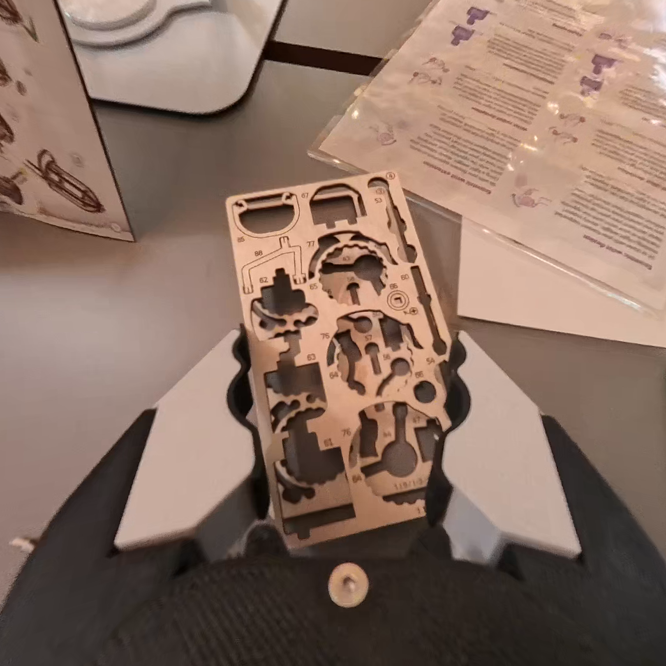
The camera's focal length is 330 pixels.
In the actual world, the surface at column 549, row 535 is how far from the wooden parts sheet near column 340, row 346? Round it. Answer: Close to 11 centimetres.
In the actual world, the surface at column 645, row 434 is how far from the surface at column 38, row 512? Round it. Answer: Close to 28 centimetres.
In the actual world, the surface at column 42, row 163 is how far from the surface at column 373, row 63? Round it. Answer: Close to 21 centimetres.
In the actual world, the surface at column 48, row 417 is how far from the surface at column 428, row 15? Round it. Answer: Close to 36 centimetres.
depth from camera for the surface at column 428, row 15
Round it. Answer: It's about 26 centimetres away.
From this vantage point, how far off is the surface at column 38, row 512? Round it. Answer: Approximately 14 centimetres.
